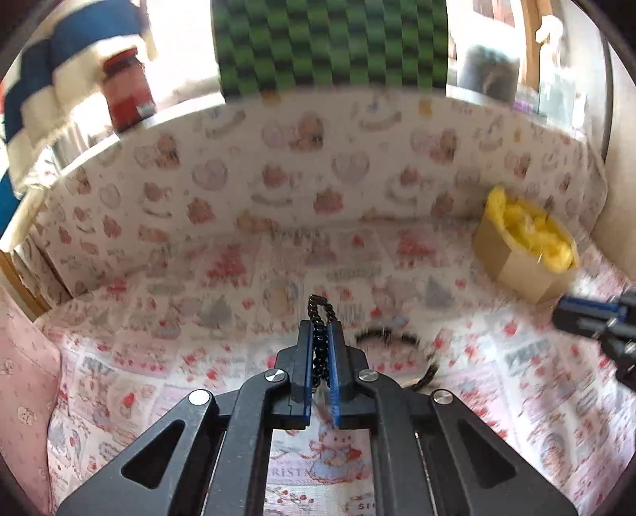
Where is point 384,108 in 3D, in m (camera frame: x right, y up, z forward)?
(0.057, 0.131, 0.168)

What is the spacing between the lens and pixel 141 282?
0.686 feet

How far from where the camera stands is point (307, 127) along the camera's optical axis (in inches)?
7.03

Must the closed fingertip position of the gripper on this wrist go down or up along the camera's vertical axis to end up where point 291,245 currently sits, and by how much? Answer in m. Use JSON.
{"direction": "up", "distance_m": 0.054}

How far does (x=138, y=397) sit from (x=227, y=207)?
188mm

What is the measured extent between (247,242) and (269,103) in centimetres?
13.6

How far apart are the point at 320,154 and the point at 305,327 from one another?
0.150 m

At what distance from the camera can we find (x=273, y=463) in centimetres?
9.3

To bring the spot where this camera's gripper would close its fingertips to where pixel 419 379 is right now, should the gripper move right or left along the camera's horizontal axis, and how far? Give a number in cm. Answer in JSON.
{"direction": "right", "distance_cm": 6.2}

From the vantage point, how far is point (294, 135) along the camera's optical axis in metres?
0.183

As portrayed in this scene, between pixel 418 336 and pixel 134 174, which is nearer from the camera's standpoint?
pixel 418 336

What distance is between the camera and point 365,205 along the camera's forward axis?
238 mm

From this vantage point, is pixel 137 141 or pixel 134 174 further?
pixel 134 174

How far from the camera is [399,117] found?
17.3 cm

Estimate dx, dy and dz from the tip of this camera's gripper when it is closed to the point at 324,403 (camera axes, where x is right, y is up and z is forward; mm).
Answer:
(4, -41, -12)

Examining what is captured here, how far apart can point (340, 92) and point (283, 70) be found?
5.3 centimetres

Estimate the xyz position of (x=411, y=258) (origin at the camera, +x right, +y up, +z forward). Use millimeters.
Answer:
(83, 6, 203)

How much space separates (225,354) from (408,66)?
243 millimetres

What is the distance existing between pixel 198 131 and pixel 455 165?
24.6cm

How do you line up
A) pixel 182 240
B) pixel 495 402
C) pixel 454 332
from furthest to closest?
pixel 182 240, pixel 454 332, pixel 495 402

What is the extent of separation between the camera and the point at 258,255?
0.223m

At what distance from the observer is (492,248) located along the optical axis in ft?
0.575

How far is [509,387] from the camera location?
10.7 cm

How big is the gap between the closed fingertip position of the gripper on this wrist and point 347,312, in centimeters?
4.3

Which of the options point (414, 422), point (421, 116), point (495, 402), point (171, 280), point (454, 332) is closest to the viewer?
point (414, 422)

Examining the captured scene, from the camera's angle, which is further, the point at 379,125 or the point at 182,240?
the point at 182,240

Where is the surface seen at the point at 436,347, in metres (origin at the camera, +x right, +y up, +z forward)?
(0.079, -0.054, 0.140)
